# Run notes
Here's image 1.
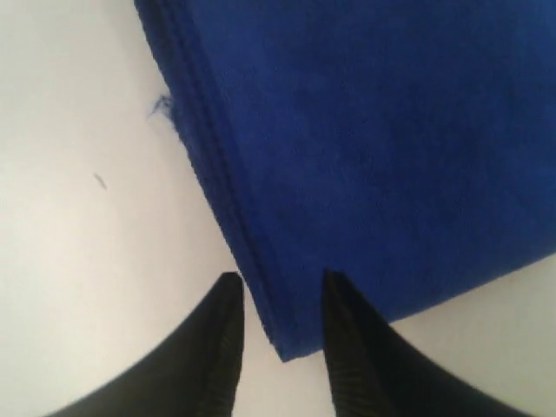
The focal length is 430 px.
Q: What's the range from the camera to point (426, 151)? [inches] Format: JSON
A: {"value_in": 6.6}
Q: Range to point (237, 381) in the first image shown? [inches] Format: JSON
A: {"value_in": 4.3}
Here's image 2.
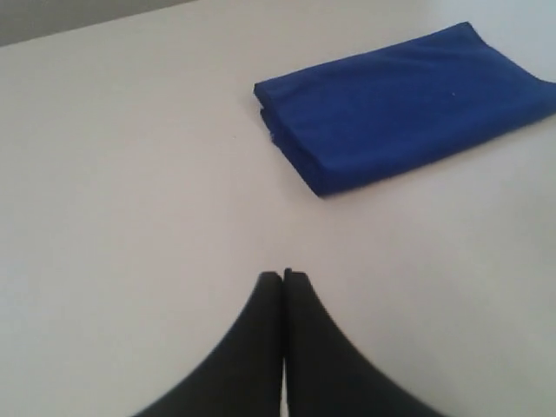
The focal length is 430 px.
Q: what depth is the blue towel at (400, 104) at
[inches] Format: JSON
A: {"value_in": 18.1}
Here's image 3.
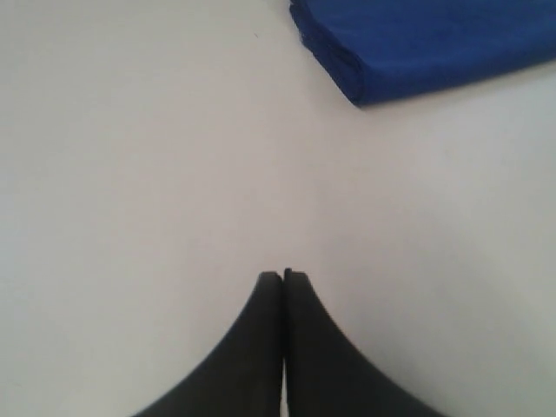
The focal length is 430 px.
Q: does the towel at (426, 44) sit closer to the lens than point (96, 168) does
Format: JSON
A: {"value": false}
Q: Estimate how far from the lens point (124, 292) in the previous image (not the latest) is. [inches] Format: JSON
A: {"value_in": 13.2}
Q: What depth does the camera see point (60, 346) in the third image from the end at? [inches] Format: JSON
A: {"value_in": 6.5}
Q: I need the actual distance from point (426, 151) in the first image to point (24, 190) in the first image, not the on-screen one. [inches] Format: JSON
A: {"value_in": 6.0}
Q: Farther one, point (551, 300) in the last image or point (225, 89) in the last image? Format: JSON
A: {"value": "point (225, 89) in the last image"}
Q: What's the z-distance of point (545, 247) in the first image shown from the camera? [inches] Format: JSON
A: {"value_in": 7.0}
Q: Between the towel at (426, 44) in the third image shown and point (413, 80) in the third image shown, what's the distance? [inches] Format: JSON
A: {"value_in": 2.0}
